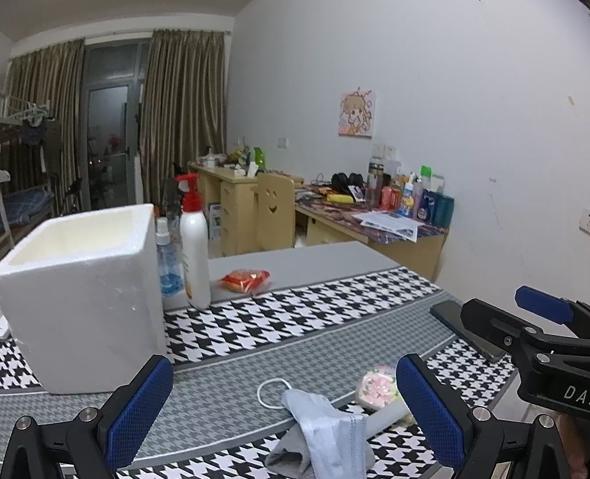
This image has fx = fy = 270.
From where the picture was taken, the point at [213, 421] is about 20.9 cm away.
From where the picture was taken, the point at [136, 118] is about 301.8 cm away.
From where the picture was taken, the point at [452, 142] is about 105.6 cm away.
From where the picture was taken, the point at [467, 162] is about 100.9 cm away.
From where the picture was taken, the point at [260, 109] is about 263.0 cm away.
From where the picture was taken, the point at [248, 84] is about 283.6 cm away.
